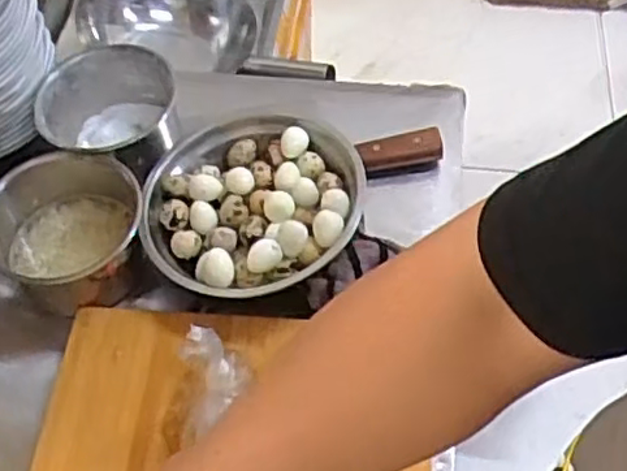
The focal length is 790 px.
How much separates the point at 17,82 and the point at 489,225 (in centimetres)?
49.2

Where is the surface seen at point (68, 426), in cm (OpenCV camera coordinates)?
(-18.5, 14.4, 59.9)

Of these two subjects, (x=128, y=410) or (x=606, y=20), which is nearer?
(x=128, y=410)

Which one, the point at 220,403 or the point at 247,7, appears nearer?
the point at 220,403

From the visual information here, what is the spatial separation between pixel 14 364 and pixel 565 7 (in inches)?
73.80

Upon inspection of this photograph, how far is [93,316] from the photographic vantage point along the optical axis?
2.166 ft

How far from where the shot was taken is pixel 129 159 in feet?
2.33

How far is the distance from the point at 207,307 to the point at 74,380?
11.7cm

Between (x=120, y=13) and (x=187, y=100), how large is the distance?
0.22 metres

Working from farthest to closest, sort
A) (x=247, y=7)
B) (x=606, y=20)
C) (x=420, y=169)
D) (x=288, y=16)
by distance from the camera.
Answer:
(x=606, y=20)
(x=288, y=16)
(x=247, y=7)
(x=420, y=169)

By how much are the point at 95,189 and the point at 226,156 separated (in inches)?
4.72

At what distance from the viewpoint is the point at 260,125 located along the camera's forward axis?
72.1 centimetres

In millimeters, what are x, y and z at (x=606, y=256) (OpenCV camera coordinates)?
(114, 8, 308)

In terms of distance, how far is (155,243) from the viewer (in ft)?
2.18

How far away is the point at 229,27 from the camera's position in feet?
3.17

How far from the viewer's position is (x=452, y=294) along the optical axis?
346mm

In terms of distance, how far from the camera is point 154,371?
2.069 ft

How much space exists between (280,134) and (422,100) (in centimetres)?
17.4

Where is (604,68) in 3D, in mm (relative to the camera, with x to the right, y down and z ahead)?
(775, -446, 2105)

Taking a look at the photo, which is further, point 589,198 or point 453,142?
point 453,142

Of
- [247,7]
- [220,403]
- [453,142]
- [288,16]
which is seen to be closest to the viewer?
[220,403]

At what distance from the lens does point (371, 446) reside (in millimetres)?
385

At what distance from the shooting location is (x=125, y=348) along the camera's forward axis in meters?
0.65
